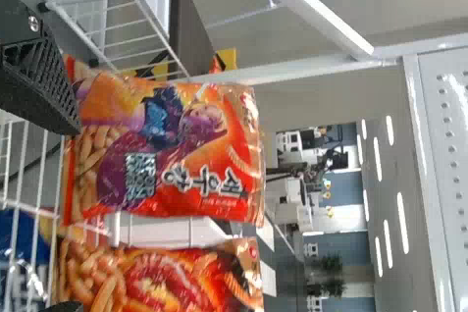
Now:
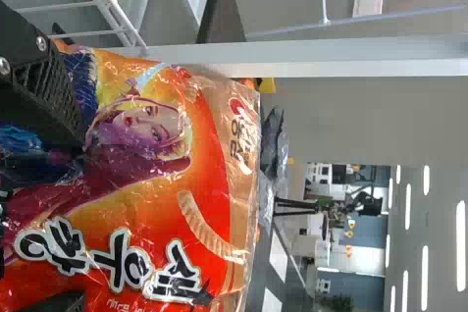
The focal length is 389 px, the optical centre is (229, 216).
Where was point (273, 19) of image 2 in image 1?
[226, 10]
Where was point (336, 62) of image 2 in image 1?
[287, 73]
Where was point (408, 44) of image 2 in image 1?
[319, 60]
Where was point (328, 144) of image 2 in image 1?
[293, 114]
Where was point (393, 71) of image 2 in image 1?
[315, 73]
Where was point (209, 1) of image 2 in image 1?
[173, 8]
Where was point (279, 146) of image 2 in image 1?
hidden
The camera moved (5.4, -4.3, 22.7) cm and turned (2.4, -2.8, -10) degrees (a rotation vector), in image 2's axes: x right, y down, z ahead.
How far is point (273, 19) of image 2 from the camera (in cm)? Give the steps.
Match in image 1: (226, 10)
Lens distortion: small
Without the rotation = (226, 10) rotated by (-2.4, 2.8, 10) degrees = (279, 34)
Shift in y = 34 − 19 = 15 px
Pixels from centre = 34 − 216 = -182 px
Depth = (focal length × move down − pixels from centre × move ahead) ÷ shift = (389 × (-4.3) − (-182) × 22.7) ÷ 15 = (-1672.7 − (-4131.4)) ÷ 15 = 2458.7 ÷ 15 = 163.9 cm
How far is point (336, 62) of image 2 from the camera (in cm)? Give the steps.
Match in image 1: (287, 73)
Lens distortion: small
Without the rotation = (287, 73) rotated by (-2.4, 2.8, 10) degrees = (328, 104)
Shift in y = 104 − 62 = 42 px
Pixels from centre = 104 − 216 = -112 px
Depth = (focal length × move down − pixels from centre × move ahead) ÷ shift = (389 × (-4.3) − (-112) × 22.7) ÷ 42 = (-1672.7 − (-2542.4)) ÷ 42 = 869.7 ÷ 42 = 20.7 cm
